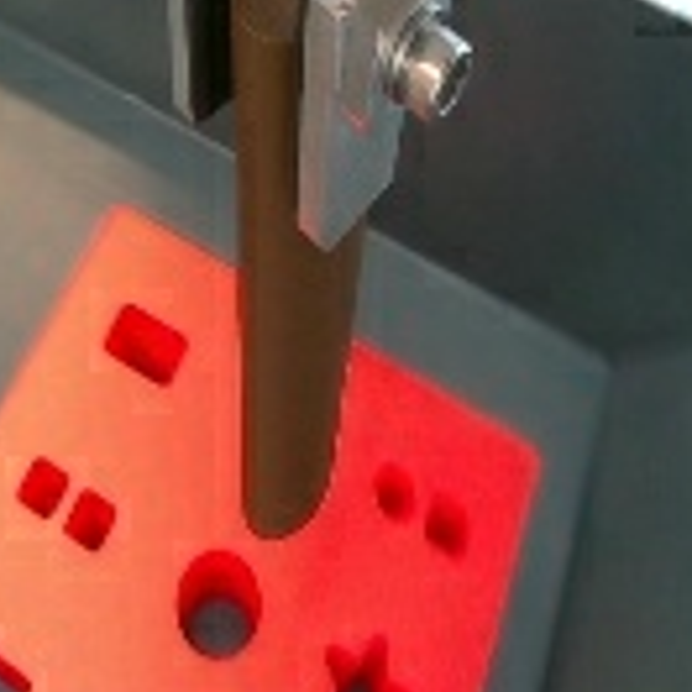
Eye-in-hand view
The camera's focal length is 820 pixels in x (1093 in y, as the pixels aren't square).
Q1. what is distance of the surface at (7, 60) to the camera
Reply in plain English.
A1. Relative to the camera, the surface at (7, 60) sits at a depth of 50.1 cm.

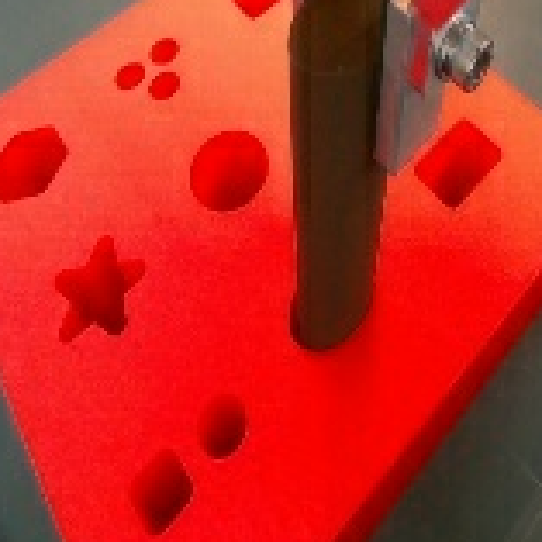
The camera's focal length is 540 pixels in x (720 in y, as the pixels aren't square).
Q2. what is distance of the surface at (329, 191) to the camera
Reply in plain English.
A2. Relative to the camera, the surface at (329, 191) sits at a depth of 14.3 cm.

